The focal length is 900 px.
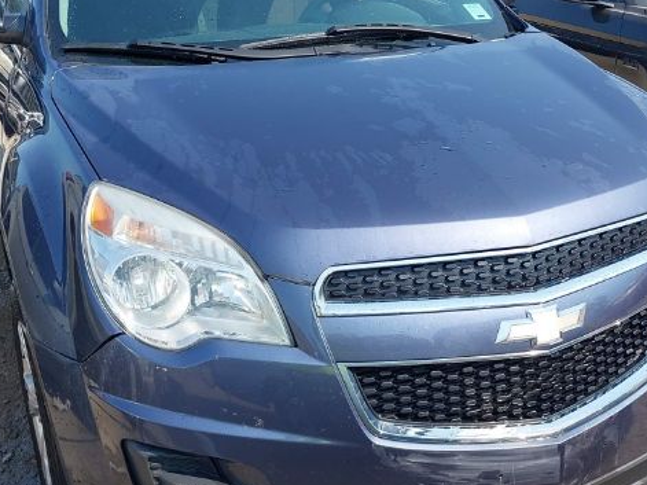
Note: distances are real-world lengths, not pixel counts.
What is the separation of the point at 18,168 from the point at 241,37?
80 centimetres

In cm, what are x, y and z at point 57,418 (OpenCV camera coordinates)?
(-63, 41, 217)

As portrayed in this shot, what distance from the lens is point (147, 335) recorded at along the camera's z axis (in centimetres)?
197

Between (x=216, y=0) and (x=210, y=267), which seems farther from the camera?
(x=216, y=0)

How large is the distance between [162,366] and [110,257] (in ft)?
0.93

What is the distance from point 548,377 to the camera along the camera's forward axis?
2003 mm

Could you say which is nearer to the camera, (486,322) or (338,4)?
(486,322)

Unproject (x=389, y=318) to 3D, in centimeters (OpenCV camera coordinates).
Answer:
(14, 16, 189)

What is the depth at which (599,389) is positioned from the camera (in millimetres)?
2092

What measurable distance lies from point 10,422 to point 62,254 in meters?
1.38

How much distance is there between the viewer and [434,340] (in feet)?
6.21

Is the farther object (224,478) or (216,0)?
(216,0)

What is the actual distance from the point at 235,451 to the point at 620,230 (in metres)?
1.03

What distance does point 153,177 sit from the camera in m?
2.10

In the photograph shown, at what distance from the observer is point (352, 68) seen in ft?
8.73

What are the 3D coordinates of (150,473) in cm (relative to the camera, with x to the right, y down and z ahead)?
(-37, 50, 198)

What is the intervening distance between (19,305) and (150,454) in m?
0.69

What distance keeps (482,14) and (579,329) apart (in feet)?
5.34

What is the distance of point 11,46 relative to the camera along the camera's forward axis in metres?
3.19

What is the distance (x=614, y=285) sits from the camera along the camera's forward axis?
2.08 m

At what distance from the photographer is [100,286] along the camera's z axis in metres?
2.03
